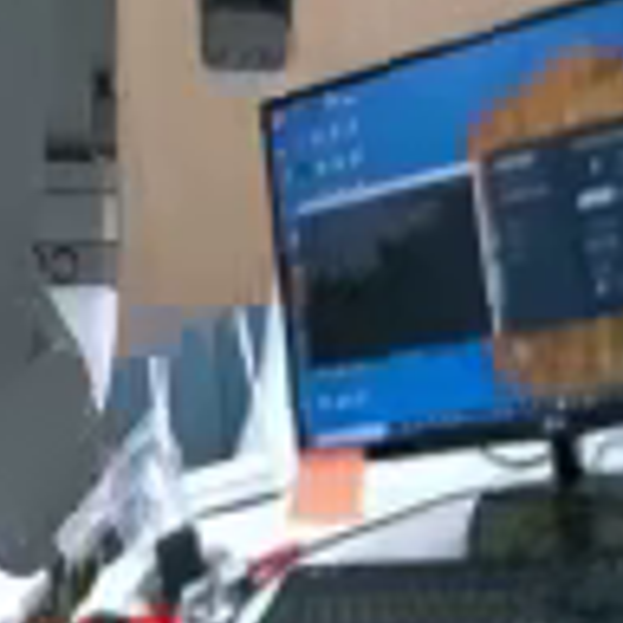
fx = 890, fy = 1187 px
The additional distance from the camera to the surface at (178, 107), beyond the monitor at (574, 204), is 5.8 ft.
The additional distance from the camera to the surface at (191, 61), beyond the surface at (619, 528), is 5.8 ft.
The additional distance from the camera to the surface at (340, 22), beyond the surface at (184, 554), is 5.2 ft.
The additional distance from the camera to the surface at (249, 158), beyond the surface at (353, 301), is 5.5 ft.
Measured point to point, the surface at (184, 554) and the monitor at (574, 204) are 1.6 ft apart.
